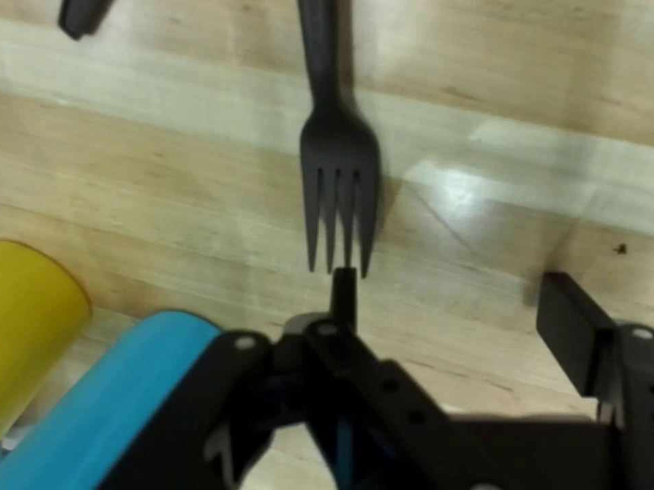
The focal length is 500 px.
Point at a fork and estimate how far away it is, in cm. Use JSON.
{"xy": [338, 141], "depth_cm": 14.8}
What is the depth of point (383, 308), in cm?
19.5
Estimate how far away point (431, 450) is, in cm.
7.6
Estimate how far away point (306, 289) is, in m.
0.20
